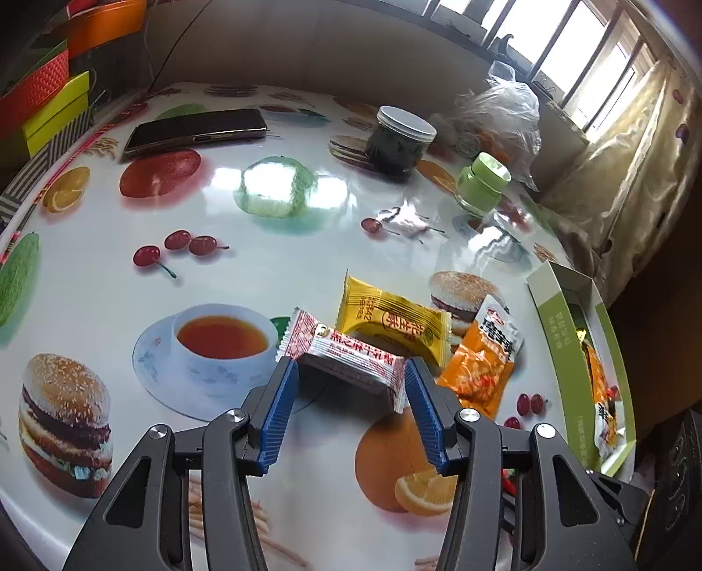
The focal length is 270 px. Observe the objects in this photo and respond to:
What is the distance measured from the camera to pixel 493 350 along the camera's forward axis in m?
0.178

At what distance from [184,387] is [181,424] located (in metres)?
0.020

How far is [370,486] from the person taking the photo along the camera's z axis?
11.5cm

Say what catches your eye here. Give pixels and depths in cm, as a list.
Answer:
- red-and-white wrapped snack [347,352]: 13.3 cm

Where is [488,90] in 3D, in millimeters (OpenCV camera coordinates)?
(233, -341, 308)

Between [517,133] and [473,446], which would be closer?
[473,446]

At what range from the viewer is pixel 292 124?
282 millimetres

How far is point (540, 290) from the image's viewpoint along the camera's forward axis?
0.756 feet

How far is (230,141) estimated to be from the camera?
0.229m

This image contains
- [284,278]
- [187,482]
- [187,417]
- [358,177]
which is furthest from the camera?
[358,177]

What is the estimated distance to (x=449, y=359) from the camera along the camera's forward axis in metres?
0.166

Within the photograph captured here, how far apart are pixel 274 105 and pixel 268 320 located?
0.332m

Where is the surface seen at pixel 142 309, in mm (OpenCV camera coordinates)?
(-121, 8, 124)

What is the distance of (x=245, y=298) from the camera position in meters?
0.151

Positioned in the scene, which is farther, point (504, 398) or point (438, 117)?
point (438, 117)

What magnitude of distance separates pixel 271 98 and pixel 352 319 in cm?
38.0

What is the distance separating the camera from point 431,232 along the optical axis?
0.239 metres

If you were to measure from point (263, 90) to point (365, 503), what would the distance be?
0.520 m
